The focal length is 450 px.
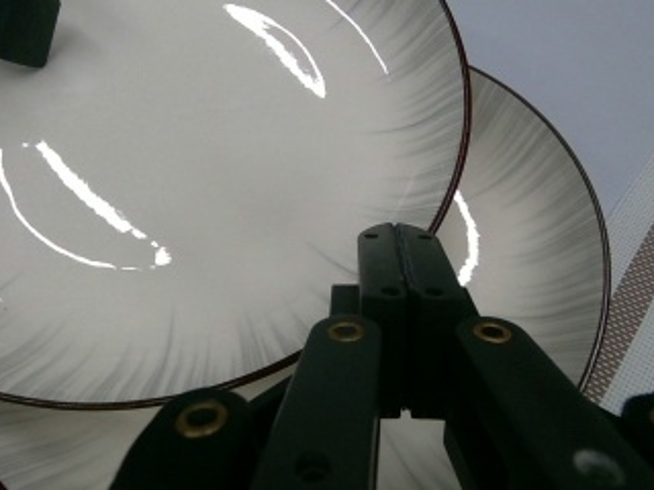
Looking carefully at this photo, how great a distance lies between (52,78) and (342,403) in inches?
6.83

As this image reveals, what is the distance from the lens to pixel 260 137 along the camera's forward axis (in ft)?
0.562

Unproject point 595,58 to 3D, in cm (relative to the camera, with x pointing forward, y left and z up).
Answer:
(22.9, -14.5, 10.1)

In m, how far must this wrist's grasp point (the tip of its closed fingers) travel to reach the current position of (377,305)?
0.037

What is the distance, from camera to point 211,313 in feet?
0.422

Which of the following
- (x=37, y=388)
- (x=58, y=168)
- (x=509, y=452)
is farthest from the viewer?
(x=58, y=168)

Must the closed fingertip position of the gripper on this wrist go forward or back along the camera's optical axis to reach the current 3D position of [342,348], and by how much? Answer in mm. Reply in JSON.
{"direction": "back", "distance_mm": 45}

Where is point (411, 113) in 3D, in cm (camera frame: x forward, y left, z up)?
(15.6, -3.0, 4.7)

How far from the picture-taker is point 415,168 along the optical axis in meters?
0.146

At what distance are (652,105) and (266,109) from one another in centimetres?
18.4

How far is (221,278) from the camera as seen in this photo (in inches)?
5.46

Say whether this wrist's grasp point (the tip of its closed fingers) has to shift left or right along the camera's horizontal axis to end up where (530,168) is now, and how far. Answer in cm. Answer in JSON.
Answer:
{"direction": "right", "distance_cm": 4.4}

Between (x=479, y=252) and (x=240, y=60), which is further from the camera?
(x=240, y=60)

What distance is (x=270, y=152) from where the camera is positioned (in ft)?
0.555

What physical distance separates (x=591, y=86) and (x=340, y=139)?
0.471 ft

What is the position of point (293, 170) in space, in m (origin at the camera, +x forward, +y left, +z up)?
(0.165, 0.012, 0.028)

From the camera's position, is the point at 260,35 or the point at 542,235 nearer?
the point at 542,235

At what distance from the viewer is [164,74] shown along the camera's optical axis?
0.584 feet

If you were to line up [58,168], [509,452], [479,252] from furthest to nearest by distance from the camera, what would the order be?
1. [58,168]
2. [479,252]
3. [509,452]

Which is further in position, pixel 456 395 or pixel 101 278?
pixel 101 278

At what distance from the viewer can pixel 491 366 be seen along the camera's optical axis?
58 millimetres

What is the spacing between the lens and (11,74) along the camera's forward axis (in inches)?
6.37

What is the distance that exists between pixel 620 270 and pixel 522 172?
0.203 feet

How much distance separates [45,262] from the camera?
13.9cm

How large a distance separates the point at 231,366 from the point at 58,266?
0.067 metres

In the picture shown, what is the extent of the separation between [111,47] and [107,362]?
12.6 centimetres

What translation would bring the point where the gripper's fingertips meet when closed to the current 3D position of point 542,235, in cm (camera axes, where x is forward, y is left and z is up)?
(0.7, -4.3, 0.9)
